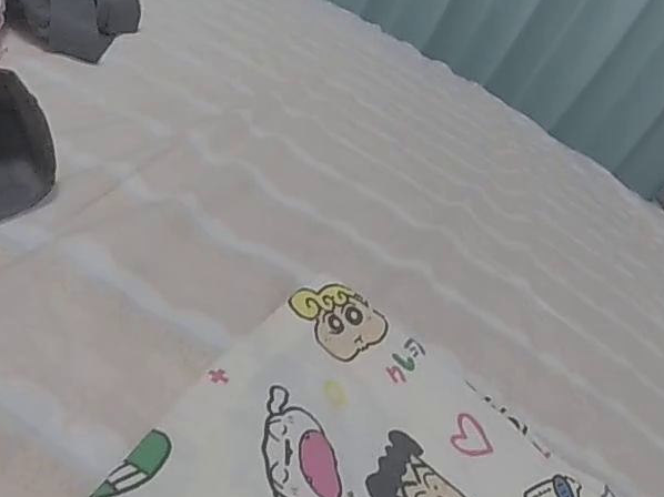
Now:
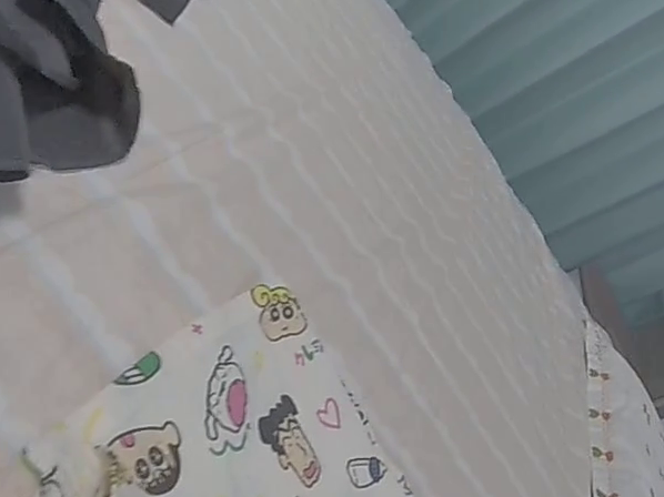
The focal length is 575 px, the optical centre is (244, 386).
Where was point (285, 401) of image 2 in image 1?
[397, 439]
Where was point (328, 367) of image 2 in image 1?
[442, 373]
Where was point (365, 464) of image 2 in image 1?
[549, 490]
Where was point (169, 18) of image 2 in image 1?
[90, 58]
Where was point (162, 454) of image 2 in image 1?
out of view
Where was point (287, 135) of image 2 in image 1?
[277, 131]
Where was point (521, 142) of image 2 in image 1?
[542, 92]
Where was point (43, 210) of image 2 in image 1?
out of view
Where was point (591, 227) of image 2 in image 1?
[651, 148]
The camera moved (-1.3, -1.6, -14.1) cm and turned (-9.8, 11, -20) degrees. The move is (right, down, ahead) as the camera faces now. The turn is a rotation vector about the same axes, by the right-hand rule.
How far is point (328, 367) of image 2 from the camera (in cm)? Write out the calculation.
Match in image 1: (442, 373)
Lens distortion: small
With the camera's turn undone = (442, 373) rotated by (9.8, -11, 20) degrees = (337, 326)
Parallax in y = 326 − 367 = -41 px
Pixels from centre = 326 − 386 = -60 px
Depth = (focal length × move down − pixels from centre × move ahead) / parallax = (575 × (-1.6) − (-60) × (-14.1)) / (-41) = (-920 − 846) / (-41) = -1766 / (-41) = 43.1 cm
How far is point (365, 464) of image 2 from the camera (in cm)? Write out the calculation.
Match in image 1: (549, 490)
Lens distortion: too large to triangulate
Depth ≈ 43.1 cm
